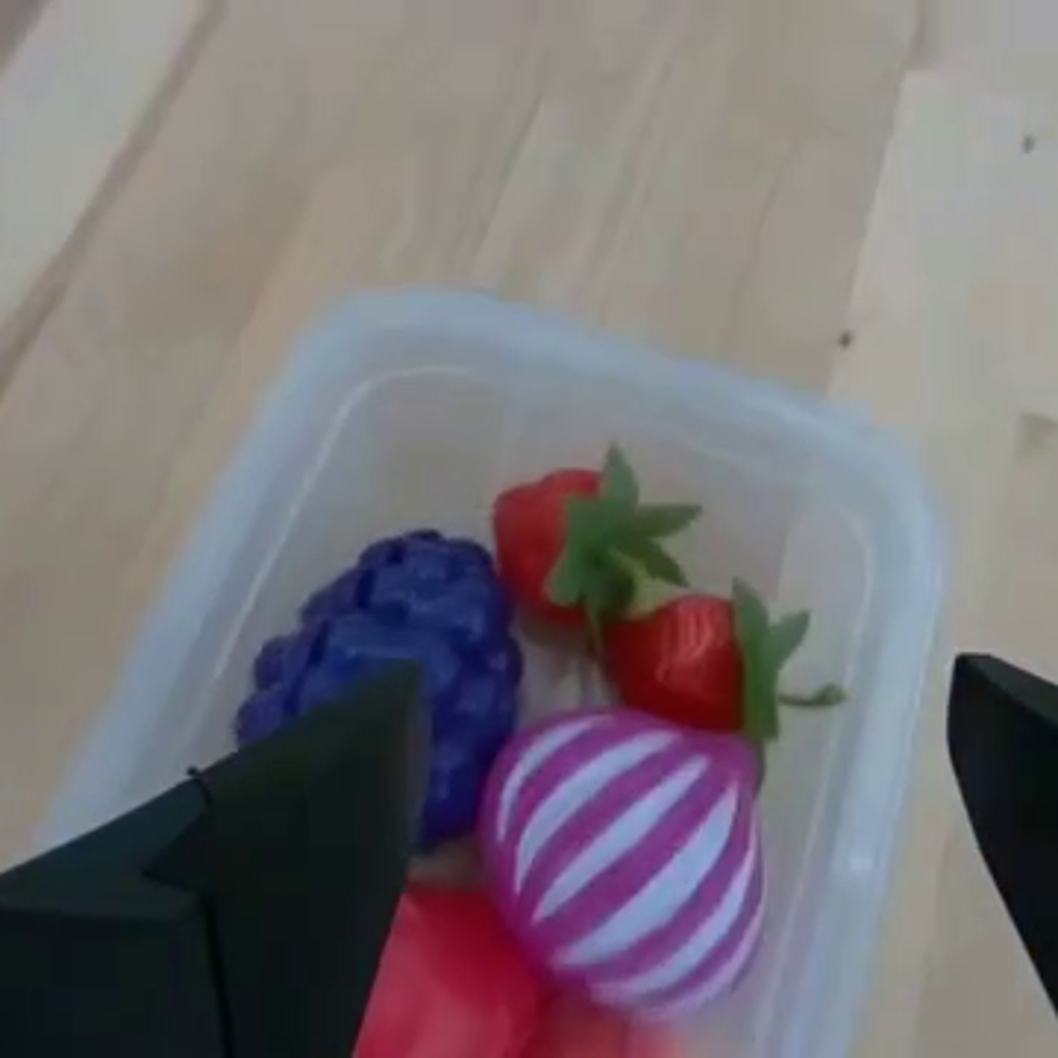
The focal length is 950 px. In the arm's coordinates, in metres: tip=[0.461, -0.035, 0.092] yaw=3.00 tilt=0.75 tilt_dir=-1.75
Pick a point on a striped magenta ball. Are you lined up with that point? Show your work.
Striped magenta ball: pixel (621, 836)
Spot straight below the gripper: (645, 762)
Gap right in the picture ~ -0.003 m
Gap up in the picture ~ -0.012 m
Picture right, in the arm's axes = (cos(yaw), sin(yaw)) = (cos(3.00), sin(3.00)) = (-0.990, 0.141)
Picture up, in the arm's axes = (-sin(yaw), cos(yaw)) = (-0.141, -0.990)
Move = gap right * picture right + gap up * picture up = -0.003 * (-0.990, 0.141) + (-0.012) * (-0.141, -0.990) = (0.005, 0.011) m
Goal = tip + move = (0.461, -0.035) + (0.005, 0.011) = (0.466, -0.024) m
Distance to move = sqrt(0.005**2 + 0.011**2) = 0.012 m
Lined up (within 0.02 m)? 0.012 < 0.02, so yes
